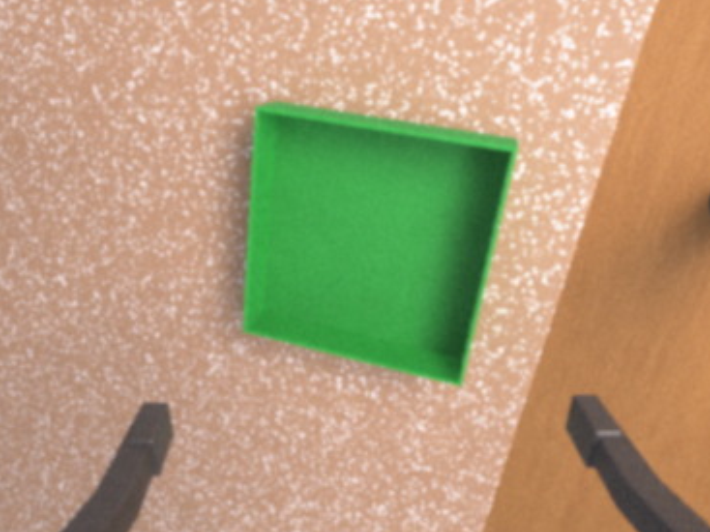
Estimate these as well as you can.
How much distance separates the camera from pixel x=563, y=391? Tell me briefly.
Relative to the camera, pixel x=563, y=391 sits at a depth of 1.219 m.
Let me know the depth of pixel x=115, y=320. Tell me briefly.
Pixel x=115, y=320 has a depth from the camera of 0.411 m.
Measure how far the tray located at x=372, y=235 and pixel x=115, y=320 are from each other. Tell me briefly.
Measured point to point, the tray located at x=372, y=235 and pixel x=115, y=320 are 0.210 m apart.
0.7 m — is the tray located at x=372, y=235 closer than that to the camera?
Yes
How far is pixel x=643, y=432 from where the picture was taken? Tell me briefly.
Seen from the camera, pixel x=643, y=432 lies at a depth of 1.207 m.
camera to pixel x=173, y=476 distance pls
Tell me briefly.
The z-distance from the camera to pixel x=173, y=476 is 0.453 m.
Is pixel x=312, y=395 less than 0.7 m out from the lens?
Yes
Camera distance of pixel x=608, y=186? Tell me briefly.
From the lens, pixel x=608, y=186 is about 1.055 m away.
